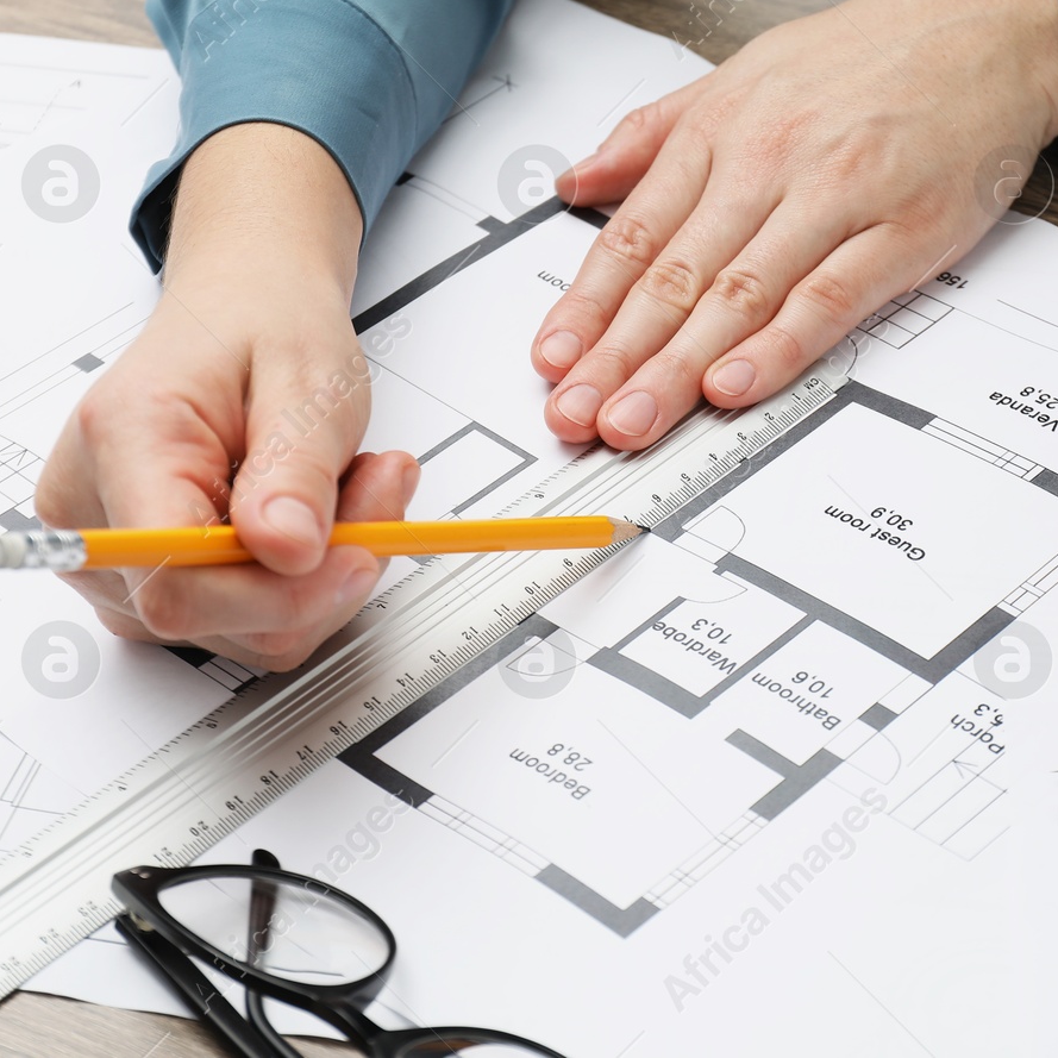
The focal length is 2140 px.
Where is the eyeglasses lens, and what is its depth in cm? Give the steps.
Position in the image: (277, 927)
Edges: (162, 895), (384, 958)
Apparent size = √((384 - 162)² + (958 - 895)²) = 231 px
True size ≈ 5.5 cm
Depth = focal length · true size / apparent size = 2140 · 5.5 / 231 = 51.0 cm
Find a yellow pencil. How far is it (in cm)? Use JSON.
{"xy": [344, 533], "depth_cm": 54.0}
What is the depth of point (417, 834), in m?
0.53
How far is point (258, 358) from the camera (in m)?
0.57
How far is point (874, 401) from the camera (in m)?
0.64
